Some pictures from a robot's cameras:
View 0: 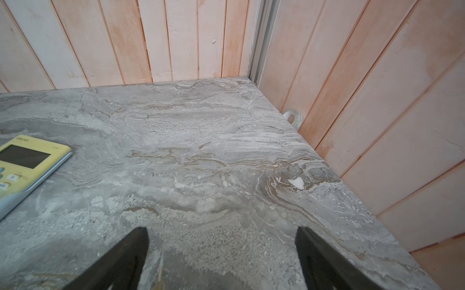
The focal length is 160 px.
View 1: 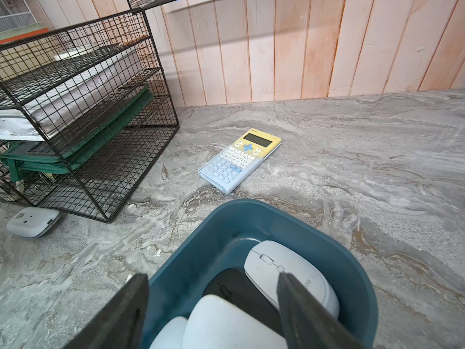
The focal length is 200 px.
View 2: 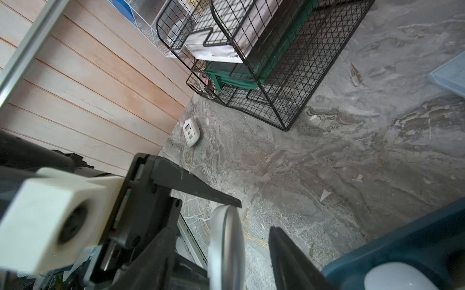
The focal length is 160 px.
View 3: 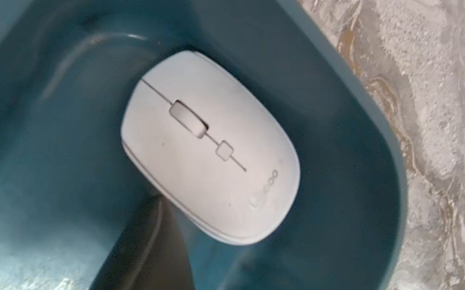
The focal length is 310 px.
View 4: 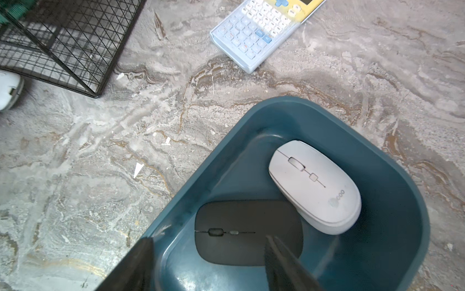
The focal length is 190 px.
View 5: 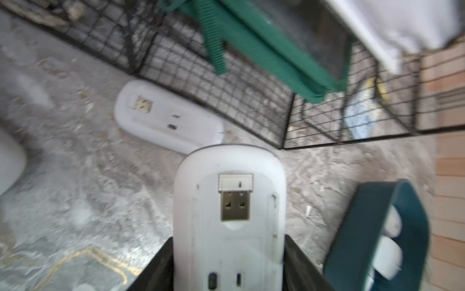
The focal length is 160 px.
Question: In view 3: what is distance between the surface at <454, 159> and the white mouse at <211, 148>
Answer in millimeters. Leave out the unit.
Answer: 249

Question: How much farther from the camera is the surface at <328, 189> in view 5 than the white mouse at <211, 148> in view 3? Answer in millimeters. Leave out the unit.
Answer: 162

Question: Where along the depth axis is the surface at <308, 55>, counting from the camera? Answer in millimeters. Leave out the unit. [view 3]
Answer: 112

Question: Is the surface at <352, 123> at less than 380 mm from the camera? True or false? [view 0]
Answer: True.

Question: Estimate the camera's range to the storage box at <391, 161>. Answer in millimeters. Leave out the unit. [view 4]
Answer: 171

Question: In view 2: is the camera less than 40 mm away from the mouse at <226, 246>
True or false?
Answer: False.

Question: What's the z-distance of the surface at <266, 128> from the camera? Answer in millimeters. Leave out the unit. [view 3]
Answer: 150

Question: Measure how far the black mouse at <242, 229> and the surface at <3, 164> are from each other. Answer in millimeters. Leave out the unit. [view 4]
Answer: 321

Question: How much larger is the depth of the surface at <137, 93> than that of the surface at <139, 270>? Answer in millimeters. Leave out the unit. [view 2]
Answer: 541

